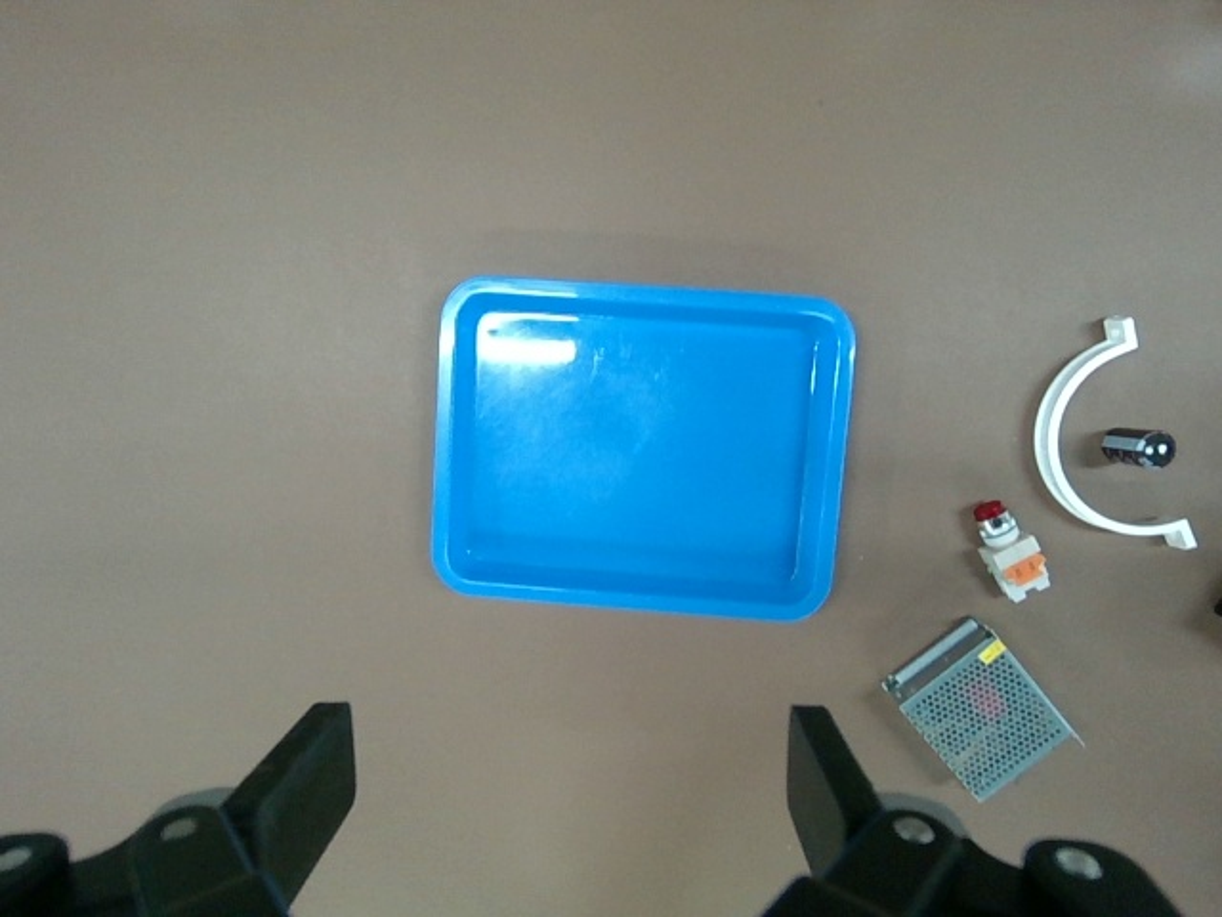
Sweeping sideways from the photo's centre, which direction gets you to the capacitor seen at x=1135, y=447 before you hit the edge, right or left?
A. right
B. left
A. right
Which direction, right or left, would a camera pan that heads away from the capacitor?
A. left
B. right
A. left
